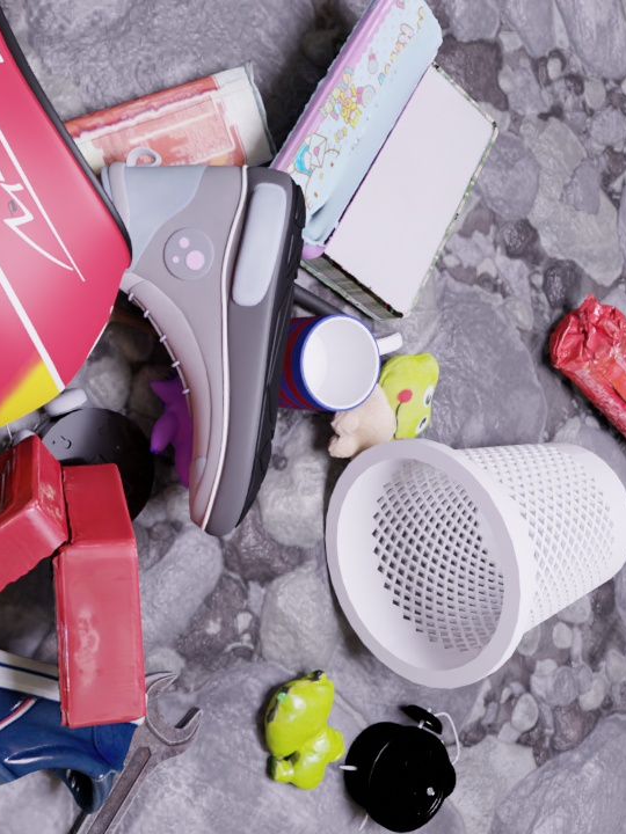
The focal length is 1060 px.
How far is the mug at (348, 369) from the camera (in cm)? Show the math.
Edge pixels: (285, 345), (401, 345)
True span across the line of sight ~ 9.3 cm
Span in the image = 401 - 285 = 116 px
Distance = focal length * true span / span in the image = 1060 * 9.3 / 116 = 85.0 cm
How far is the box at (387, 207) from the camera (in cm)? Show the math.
Edge pixels: (476, 102), (346, 300)
True span across the line of sight ~ 19.9 cm
Span in the image = sqrt((476 - 346)**2 + (300 - 102)**2) = 237 px
Distance = focal length * true span / span in the image = 1060 * 19.9 / 237 = 89.0 cm
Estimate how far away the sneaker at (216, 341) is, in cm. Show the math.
Edge pixels: (211, 164), (211, 535)
True span across the line of sight ~ 25.9 cm
Span in the image = 535 - 164 = 371 px
Distance = focal length * true span / span in the image = 1060 * 25.9 / 371 = 74.0 cm
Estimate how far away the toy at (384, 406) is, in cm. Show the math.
Edge pixels: (431, 354), (333, 457)
True span across the line of sight ~ 11.8 cm
Span in the image = sqrt((431 - 333)**2 + (457 - 354)**2) = 142 px
Distance = focal length * true span / span in the image = 1060 * 11.8 / 142 = 88.1 cm
